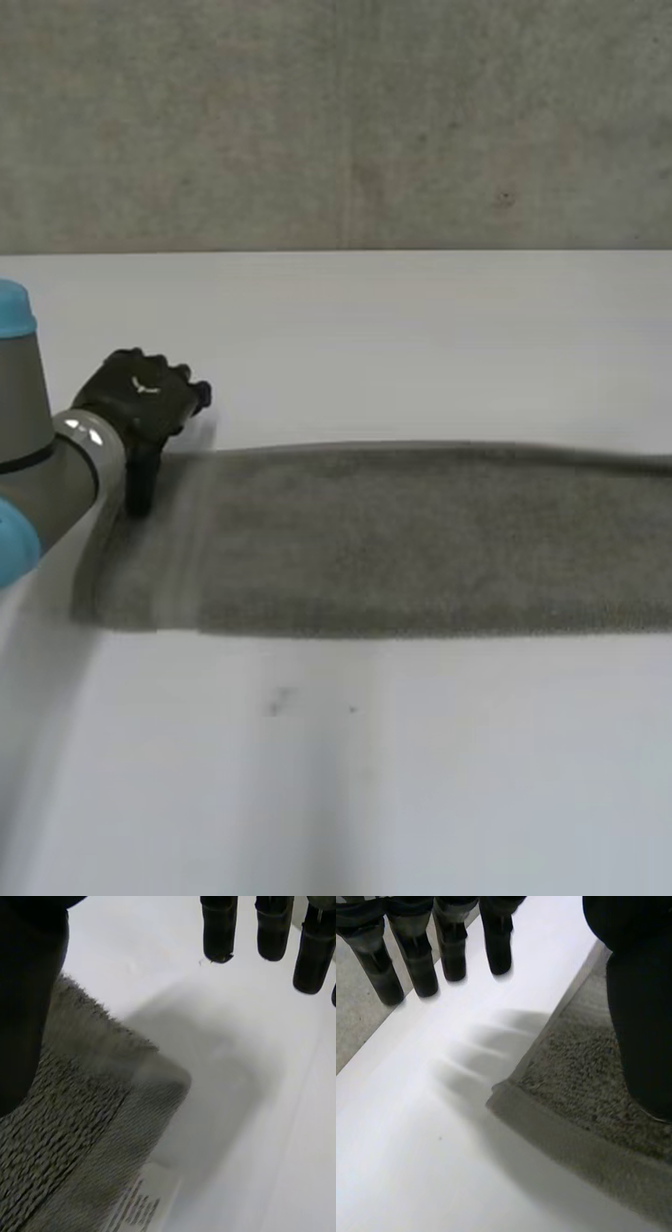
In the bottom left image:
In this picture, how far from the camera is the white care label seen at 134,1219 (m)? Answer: 0.140 metres
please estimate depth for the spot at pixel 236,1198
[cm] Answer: 16.8 centimetres
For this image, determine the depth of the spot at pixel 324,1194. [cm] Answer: 20.1 centimetres
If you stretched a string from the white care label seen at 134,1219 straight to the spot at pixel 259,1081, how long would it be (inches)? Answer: 5.2 inches
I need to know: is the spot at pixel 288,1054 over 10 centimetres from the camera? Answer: yep
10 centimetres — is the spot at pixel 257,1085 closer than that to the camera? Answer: nope
